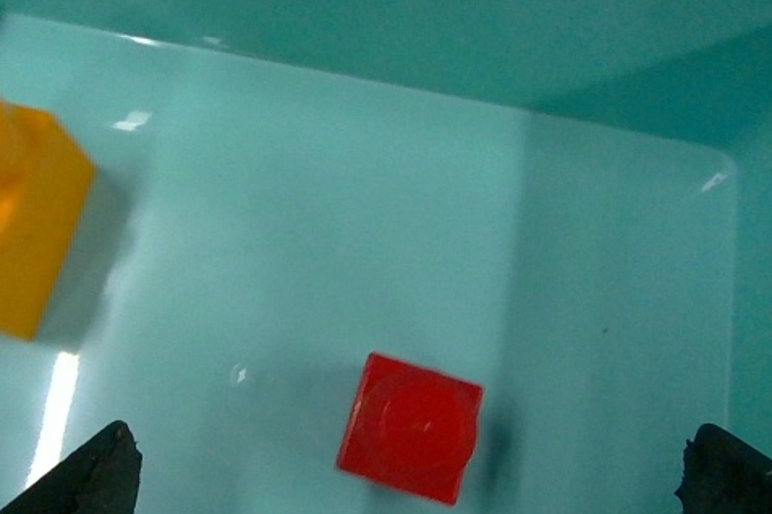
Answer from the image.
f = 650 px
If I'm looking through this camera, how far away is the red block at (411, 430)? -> ~141 millimeters
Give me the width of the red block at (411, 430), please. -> ~29 millimeters
